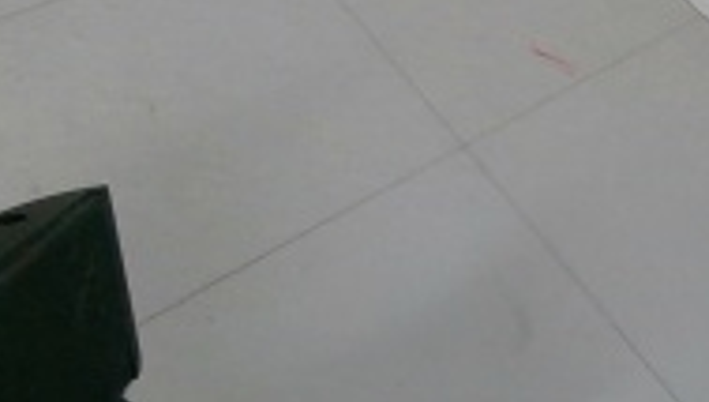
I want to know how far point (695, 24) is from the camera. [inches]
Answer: around 9.5 inches
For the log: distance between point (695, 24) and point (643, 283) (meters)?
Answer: around 0.093 meters
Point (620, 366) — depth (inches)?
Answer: around 7.2 inches
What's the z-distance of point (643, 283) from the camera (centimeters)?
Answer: around 19.4 centimeters
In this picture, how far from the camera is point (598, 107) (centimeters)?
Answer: around 22.3 centimeters
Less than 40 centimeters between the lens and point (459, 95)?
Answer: yes
